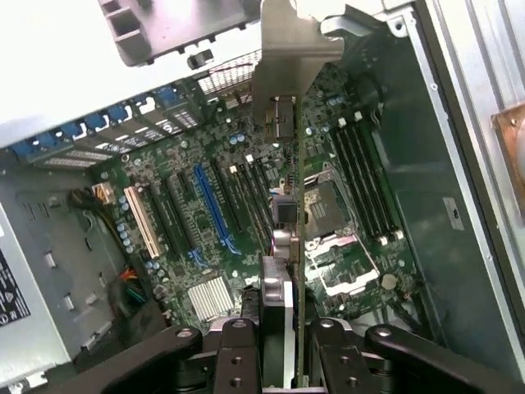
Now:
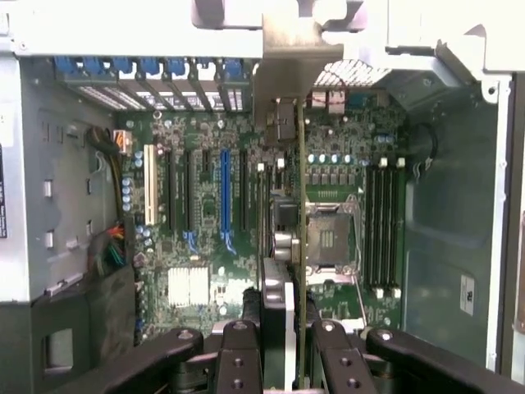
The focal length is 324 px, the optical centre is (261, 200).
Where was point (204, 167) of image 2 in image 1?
[184, 188]
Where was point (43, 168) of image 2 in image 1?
[40, 244]
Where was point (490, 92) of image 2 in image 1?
[398, 27]
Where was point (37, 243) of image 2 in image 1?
[59, 310]
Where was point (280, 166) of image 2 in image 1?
[250, 161]
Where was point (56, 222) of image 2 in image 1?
[69, 285]
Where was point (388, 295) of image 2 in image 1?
[392, 239]
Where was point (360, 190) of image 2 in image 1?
[332, 155]
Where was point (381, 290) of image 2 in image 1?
[384, 238]
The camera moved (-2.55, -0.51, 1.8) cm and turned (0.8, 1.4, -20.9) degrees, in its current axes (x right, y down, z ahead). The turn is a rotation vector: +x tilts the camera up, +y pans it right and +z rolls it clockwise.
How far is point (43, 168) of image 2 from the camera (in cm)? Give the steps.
Match in image 1: (40, 244)
Lens distortion: small
Corrected for the turn = (40, 244) rotated by (-0.8, -1.4, 20.9) degrees = (26, 165)
Disparity in x = 26 - 43 = -17 px
Pixels from centre = 26 - 261 = -235 px
Depth = (focal length * move right - pixels from centre * move ahead) / disparity = (324 * (-2.55) - (-235) * 1.8) / (-17) = (-826.2 - (-423)) / (-17) = -403.2 / (-17) = 23.7 cm
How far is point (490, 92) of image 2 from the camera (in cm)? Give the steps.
Match in image 1: (398, 27)
Lens distortion: small
Corrected for the turn = (398, 27) rotated by (-0.8, -1.4, 20.9) degrees = (439, 92)
Disparity in x = 439 - 490 = -51 px
Pixels from centre = 439 - 261 = 178 px
Depth = (focal length * move right - pixels from centre * move ahead) / disparity = (324 * (-2.55) - 178 * 1.8) / (-51) = (-826.2 - 320.4) / (-51) = -1146.6 / (-51) = 22.5 cm
